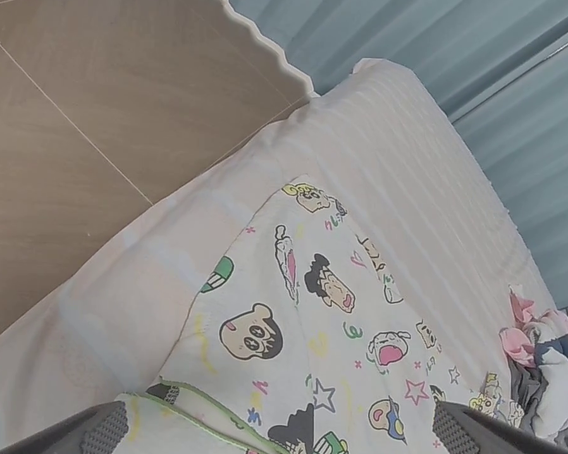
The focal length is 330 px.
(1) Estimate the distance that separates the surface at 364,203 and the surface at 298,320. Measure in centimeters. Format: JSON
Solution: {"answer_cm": 21.5}
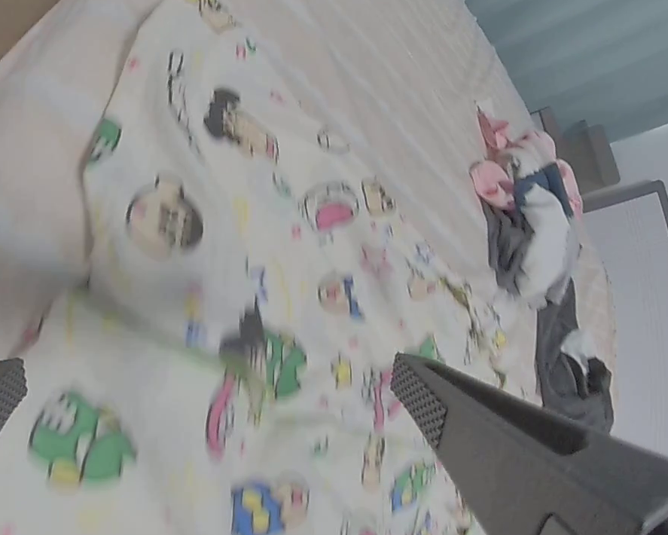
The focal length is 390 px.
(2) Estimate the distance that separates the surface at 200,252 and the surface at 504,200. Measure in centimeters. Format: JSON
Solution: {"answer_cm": 55.0}
